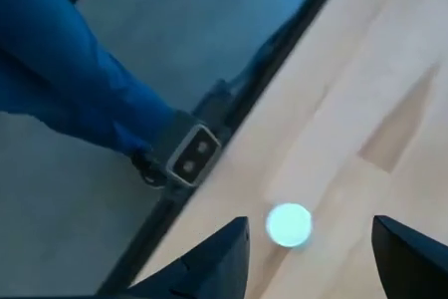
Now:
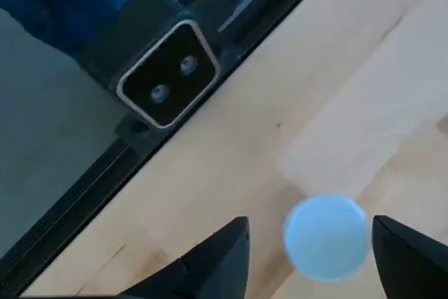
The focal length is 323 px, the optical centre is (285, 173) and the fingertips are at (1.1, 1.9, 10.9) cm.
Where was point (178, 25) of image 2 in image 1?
[198, 130]
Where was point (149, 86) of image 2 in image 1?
[182, 162]
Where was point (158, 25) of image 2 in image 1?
[186, 131]
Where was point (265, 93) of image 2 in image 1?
[249, 153]
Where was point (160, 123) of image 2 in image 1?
[191, 182]
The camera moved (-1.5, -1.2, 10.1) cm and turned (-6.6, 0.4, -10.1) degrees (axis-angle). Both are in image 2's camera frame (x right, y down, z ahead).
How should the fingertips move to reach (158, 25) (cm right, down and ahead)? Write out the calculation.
Same point in image 1: (186, 131)
Lens distortion: small
With the camera's turn undone = (186, 131) rotated by (6.6, -0.4, 10.1) degrees = (193, 75)
Shift in y = 75 - 25 = 50 px
Pixels from centre = 75 - 173 = -98 px
Depth = (focal length · move down - pixels from centre · move ahead) / shift = (323 · (-1.2) - (-98) · 10.1) / 50 = (-387.6 - (-989.8)) / 50 = 602.2 / 50 = 12.0 cm
Right of the camera = (x - centre x) · depth / focal length = (158 - 285) · 12.0 / 323 = -4.7 cm
Down from the camera = (y - centre y) · depth / focal length = (25 - 173) · 12.0 / 323 = -5.5 cm
From the fingertips = (right, down, depth) - fingertips = (-4.7, -5.5, 12.0) - (1.1, 1.9, 10.9) = (-5.8, -7.4, 1.1) cm
Between the fingers? no
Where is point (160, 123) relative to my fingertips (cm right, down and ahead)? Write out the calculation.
Same point in image 1: (191, 182)
Lens distortion: small
With the camera's turn undone = (191, 182) rotated by (6.6, -0.4, 10.1) degrees = (191, 128)
Shift in x = 191 - 160 = 31 px
Pixels from centre = 191 - 285 = -94 px
Depth = (focal length · move right - pixels from centre · move ahead) / shift = (323 · (-1.5) - (-94) · 10.1) / 31 = (-484.5 - (-949.4)) / 31 = 464.9 / 31 = 15.0 cm
Right of the camera = (x - centre x) · depth / focal length = (160 - 285) · 15.0 / 323 = -5.8 cm
Down from the camera = (y - centre y) · depth / focal length = (123 - 173) · 15.0 / 323 = -2.3 cm
From the fingertips = (right, down, depth) - fingertips = (-5.8, -2.3, 15.0) - (1.1, 1.9, 10.9) = (-6.9, -4.2, 4.1) cm
Between the fingers? no
